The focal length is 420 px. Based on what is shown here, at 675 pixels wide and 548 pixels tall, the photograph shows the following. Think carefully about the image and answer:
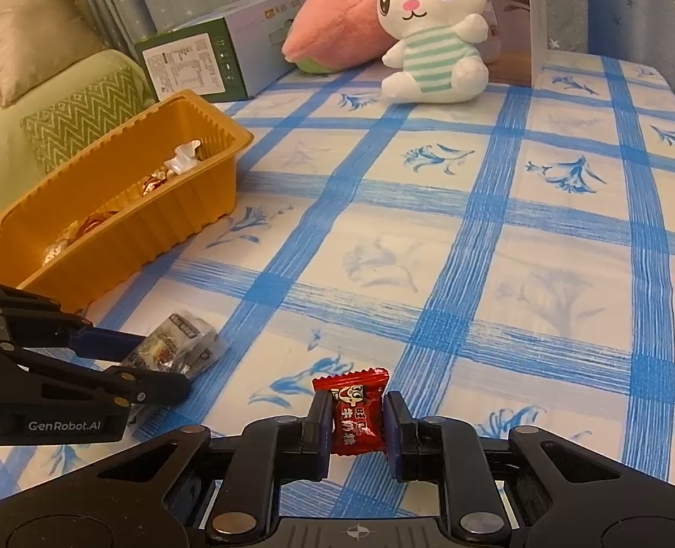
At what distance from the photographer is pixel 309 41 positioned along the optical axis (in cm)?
46.7

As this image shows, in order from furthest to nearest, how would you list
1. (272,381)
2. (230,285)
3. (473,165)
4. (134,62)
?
(134,62), (473,165), (230,285), (272,381)

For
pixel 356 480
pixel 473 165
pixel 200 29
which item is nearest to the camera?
pixel 356 480

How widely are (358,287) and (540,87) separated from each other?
1.134 ft

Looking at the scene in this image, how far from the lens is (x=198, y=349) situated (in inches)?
9.24

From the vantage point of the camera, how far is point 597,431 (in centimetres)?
16.2

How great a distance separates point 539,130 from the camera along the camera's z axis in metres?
0.344

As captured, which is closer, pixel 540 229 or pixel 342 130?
pixel 540 229

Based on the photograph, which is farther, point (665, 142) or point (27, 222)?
point (27, 222)

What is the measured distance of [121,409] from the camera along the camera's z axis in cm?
15.6

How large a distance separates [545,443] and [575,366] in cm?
13.7

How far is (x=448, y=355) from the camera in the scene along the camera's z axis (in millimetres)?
214

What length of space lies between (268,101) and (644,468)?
54.7cm

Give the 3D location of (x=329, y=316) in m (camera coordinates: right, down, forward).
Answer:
(-0.005, 0.025, 0.251)

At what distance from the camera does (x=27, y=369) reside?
0.144 meters

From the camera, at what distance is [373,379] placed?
14.5cm

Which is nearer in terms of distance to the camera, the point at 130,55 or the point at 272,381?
the point at 272,381

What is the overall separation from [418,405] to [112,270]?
25.8 centimetres

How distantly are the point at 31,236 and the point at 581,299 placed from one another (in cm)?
52.8

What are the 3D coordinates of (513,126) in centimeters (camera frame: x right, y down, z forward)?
(16.2, -14.0, 35.4)

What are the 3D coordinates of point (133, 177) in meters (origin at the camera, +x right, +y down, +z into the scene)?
(-0.232, -0.112, 0.434)

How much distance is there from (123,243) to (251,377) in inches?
6.17

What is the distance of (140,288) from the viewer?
1.033ft
